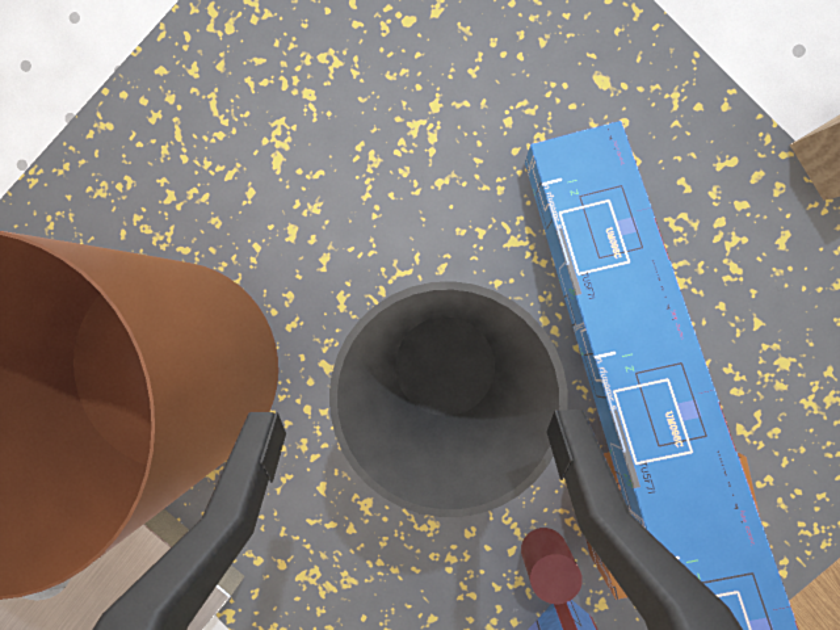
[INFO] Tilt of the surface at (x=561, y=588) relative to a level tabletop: 0 degrees
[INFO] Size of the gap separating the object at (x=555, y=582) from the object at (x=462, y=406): 7.1 centimeters
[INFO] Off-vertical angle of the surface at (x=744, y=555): 79 degrees
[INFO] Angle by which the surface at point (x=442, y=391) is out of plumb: 90 degrees
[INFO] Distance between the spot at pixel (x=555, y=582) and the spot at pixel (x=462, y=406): 9.9 centimeters
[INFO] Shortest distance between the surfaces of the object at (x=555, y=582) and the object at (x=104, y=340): 16.4 centimeters
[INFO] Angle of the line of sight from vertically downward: 4 degrees
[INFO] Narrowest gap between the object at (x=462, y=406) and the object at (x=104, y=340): 5.2 centimeters
